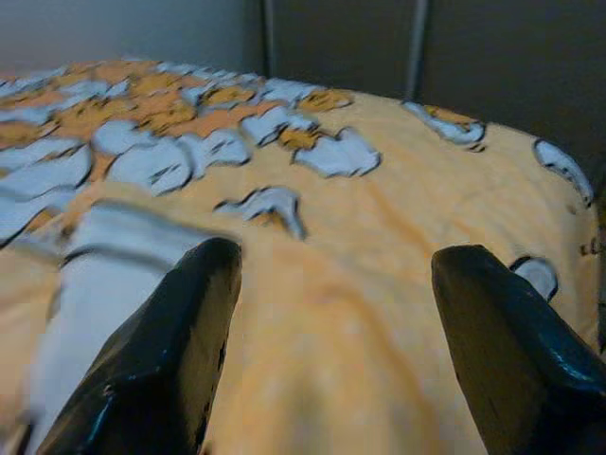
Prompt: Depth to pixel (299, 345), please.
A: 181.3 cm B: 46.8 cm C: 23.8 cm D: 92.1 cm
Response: C

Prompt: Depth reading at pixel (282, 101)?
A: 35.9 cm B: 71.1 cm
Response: B

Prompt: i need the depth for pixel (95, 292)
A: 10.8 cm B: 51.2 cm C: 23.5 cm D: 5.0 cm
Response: C

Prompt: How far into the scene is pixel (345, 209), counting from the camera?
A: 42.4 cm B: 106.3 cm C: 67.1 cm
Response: A

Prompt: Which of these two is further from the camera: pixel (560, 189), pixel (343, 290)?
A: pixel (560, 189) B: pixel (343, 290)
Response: A

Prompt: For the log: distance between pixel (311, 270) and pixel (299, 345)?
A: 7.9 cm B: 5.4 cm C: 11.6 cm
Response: B

